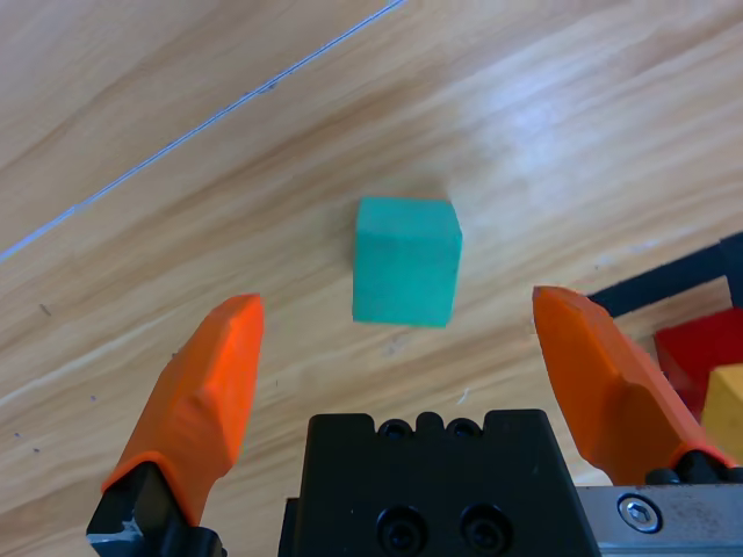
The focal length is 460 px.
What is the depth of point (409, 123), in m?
0.186
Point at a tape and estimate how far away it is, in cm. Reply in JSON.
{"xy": [673, 280], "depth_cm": 21.6}
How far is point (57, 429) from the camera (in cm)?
28.7
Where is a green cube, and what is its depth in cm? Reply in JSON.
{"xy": [406, 261], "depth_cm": 17.2}
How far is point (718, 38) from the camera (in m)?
0.167
